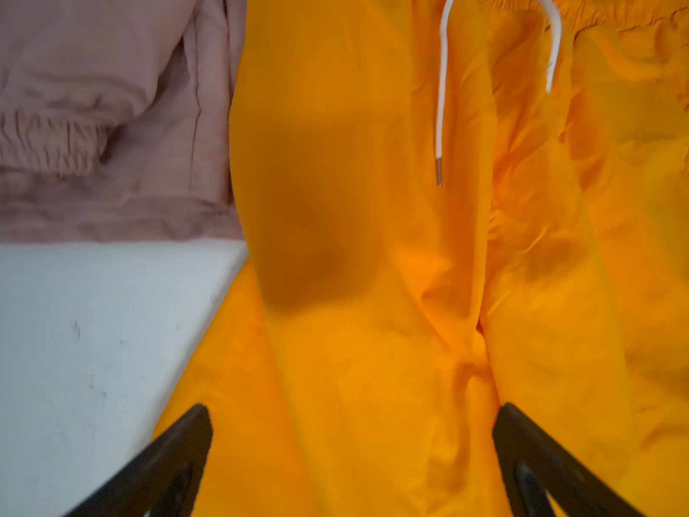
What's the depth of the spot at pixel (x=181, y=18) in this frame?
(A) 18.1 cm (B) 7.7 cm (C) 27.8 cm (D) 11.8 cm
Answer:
(A) 18.1 cm
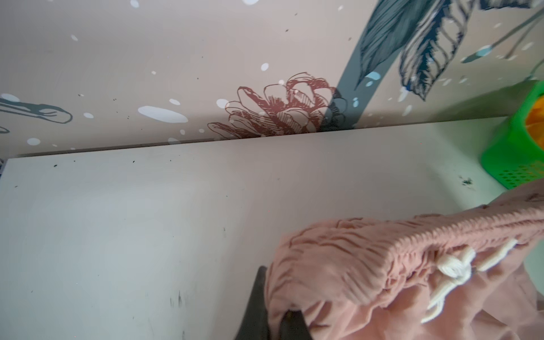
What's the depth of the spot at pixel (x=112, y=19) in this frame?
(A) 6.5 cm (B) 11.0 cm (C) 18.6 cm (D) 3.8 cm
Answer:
(C) 18.6 cm
